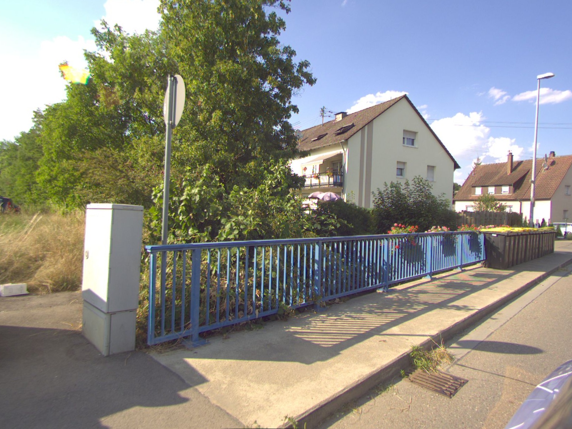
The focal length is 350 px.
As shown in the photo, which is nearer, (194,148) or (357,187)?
(194,148)

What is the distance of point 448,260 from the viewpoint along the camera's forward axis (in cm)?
881

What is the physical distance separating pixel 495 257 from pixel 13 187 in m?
87.7

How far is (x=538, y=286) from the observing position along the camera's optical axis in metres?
8.32

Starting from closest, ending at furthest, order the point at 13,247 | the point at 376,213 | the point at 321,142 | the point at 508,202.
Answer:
the point at 13,247 < the point at 376,213 < the point at 321,142 < the point at 508,202

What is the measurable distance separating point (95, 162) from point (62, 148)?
8.48 m

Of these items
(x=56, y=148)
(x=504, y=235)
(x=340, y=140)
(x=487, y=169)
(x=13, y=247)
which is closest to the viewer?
(x=13, y=247)

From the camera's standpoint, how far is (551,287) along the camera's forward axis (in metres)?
8.19

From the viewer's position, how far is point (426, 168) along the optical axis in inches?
1242

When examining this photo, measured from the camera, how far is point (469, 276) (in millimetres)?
8483

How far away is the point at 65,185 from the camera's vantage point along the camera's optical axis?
15.9 meters

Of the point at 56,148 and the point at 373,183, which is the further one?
the point at 373,183

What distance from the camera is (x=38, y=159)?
17621 mm

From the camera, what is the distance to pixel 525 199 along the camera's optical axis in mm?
46544

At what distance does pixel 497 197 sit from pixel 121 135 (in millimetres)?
45336

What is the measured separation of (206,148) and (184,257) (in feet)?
27.0

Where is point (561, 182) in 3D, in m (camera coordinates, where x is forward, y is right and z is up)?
(44.00, 32.33, 3.63)

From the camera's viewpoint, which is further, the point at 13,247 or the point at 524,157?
the point at 524,157

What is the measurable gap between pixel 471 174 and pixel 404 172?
32.1 meters

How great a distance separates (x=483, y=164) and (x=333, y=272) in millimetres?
48713

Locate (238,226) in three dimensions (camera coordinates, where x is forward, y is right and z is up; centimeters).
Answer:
(514, -70, -17)

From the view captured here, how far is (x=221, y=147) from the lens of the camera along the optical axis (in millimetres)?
12366

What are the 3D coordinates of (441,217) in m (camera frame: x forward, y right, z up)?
(18.36, 7.76, -0.17)
